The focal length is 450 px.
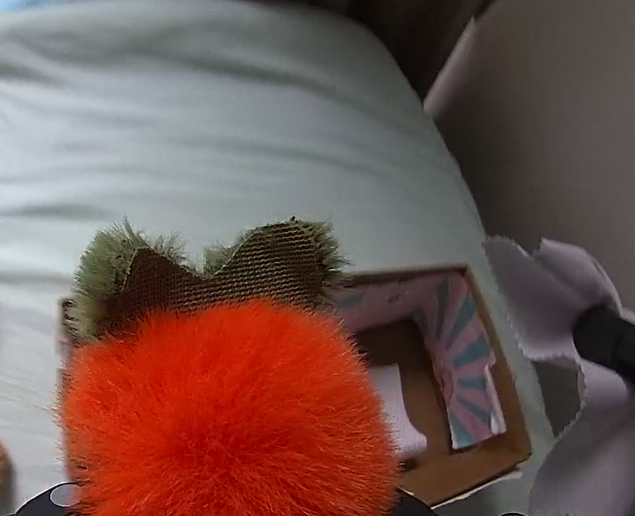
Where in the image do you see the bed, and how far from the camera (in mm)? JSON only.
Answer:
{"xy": [154, 127], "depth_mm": 460}

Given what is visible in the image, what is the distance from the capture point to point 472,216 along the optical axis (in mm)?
556

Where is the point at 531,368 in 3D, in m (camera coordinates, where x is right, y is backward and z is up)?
(0.248, -0.462, -0.116)

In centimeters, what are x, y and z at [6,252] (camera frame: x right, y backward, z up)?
(-27.6, -33.8, 1.0)

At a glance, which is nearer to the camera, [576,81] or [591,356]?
[591,356]

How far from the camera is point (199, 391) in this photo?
0.06 metres

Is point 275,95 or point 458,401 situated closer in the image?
point 458,401

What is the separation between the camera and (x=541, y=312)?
15.0 cm

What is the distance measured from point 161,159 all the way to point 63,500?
42.2 centimetres

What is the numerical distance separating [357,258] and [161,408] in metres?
0.41

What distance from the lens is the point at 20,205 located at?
0.36 m

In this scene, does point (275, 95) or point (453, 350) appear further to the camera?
point (275, 95)

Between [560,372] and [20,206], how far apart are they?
72.3 centimetres

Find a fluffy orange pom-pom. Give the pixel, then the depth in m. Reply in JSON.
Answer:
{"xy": [227, 458], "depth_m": 0.059}

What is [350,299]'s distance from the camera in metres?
0.34

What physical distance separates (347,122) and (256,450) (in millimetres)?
541

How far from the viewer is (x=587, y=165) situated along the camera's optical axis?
569mm

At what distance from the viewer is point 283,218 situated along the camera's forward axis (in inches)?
17.88

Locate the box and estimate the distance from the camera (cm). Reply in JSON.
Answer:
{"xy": [470, 436], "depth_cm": 35.3}

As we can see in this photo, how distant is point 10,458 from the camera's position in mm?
260
